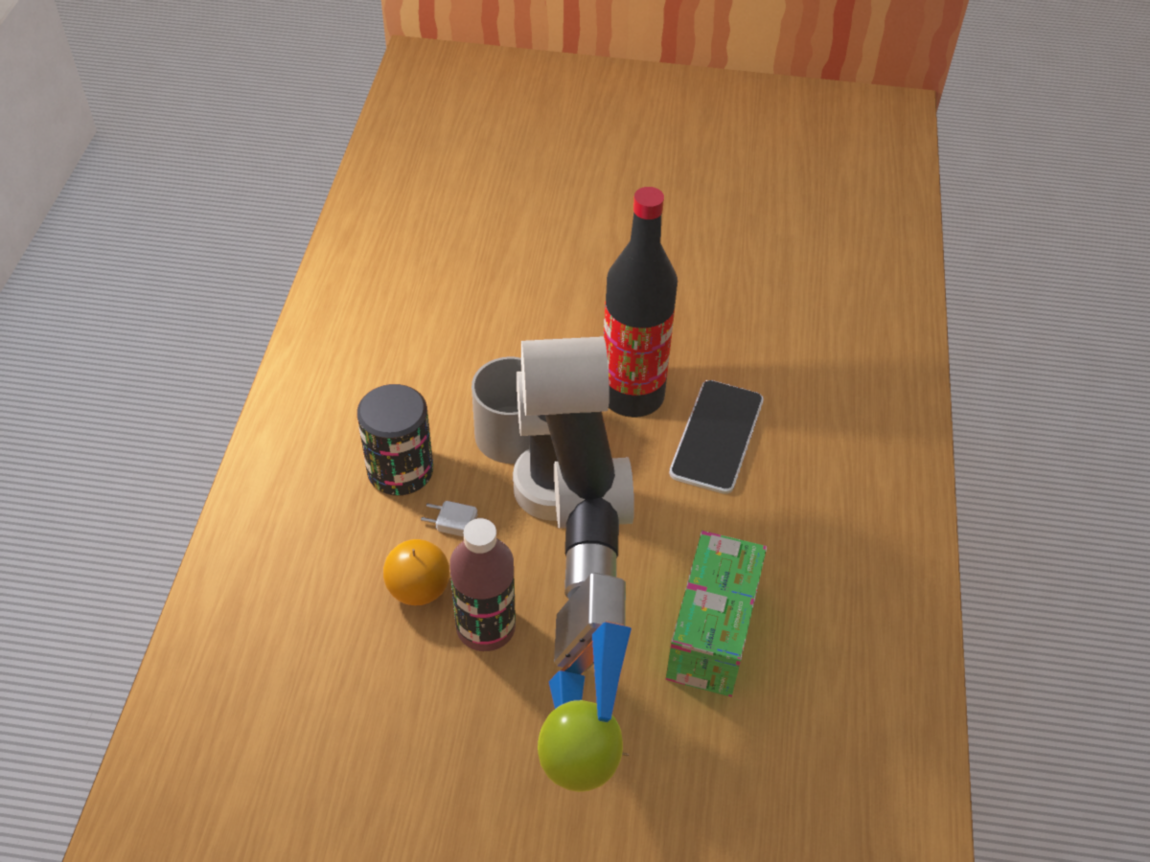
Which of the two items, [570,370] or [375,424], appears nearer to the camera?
[570,370]

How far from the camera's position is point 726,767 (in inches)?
48.88

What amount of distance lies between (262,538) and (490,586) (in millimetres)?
309

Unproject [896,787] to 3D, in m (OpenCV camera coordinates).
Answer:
(0.304, 0.338, 1.232)

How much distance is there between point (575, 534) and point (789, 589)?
0.27 metres

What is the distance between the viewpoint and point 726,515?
1427mm

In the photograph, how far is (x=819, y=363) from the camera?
61.85 inches

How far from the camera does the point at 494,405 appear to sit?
4.931ft

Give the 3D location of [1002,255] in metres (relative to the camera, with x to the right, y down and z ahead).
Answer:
(0.887, -0.365, 2.702)

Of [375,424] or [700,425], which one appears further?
[700,425]

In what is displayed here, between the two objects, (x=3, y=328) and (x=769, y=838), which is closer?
(x=769, y=838)

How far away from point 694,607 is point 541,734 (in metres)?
0.22

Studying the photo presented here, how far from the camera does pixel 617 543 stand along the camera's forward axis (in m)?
1.24

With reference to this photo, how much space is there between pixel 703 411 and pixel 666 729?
0.40m

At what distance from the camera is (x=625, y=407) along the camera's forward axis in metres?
1.50

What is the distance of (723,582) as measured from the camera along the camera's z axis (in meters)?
1.28

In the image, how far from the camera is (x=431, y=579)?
1.31 meters
